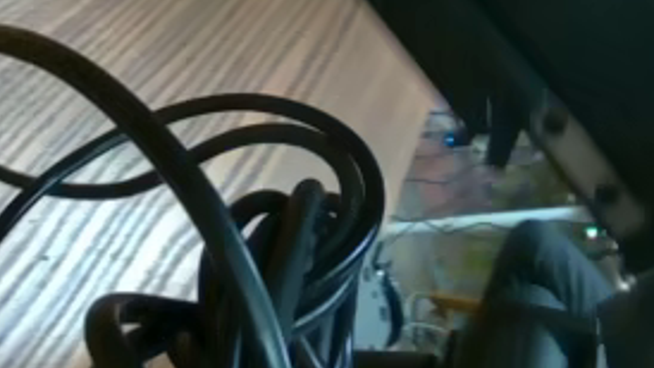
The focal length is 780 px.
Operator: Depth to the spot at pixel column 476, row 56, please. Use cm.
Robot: 15.4
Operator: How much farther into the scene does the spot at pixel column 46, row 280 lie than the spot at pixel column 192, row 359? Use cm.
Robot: 20.6
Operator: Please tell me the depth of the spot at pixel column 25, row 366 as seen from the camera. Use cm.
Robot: 27.6
